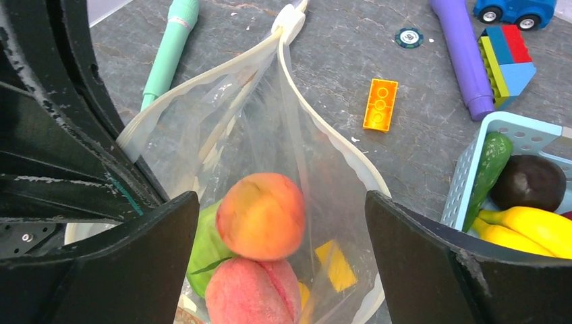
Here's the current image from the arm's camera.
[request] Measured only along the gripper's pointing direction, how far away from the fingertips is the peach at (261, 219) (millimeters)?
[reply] Approx. 16 millimeters
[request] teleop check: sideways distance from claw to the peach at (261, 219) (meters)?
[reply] 0.014 meters left
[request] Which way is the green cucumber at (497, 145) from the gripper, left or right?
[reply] Right
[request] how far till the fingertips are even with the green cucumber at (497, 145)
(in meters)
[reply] Approx. 0.113 meters
